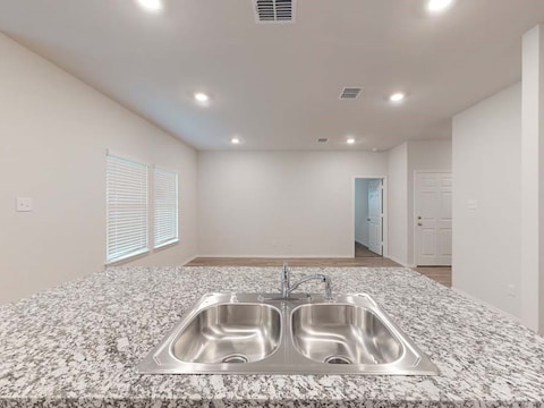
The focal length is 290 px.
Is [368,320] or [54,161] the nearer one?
[368,320]

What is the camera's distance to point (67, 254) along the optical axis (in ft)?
9.52

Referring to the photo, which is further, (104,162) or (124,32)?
(104,162)

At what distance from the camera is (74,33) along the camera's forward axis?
7.25ft

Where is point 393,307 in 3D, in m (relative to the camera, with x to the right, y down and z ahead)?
(0.47, 0.40, 1.09)

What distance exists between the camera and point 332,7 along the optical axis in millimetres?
1847

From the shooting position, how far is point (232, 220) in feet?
21.6

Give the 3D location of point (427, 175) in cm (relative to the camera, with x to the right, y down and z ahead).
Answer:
(303, -56, 545)

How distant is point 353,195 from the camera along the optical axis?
6401 mm

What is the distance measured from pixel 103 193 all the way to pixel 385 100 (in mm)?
3506

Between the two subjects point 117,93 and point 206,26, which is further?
point 117,93

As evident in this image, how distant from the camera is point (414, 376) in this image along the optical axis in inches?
25.5

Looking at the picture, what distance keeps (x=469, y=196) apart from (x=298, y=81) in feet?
9.02

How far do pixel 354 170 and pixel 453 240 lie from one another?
2.80m

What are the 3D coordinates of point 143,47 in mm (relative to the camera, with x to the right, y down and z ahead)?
(-1027, -1263, 2362)

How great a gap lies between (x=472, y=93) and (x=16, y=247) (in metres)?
4.65

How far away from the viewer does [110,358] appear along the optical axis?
0.75 m

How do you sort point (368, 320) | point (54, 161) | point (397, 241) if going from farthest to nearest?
point (397, 241) → point (54, 161) → point (368, 320)

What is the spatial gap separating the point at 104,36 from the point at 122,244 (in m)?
2.55

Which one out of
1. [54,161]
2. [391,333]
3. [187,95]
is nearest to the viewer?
[391,333]

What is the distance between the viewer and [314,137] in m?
5.21

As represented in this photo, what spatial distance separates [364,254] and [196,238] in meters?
3.97

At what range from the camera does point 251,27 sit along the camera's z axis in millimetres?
2076
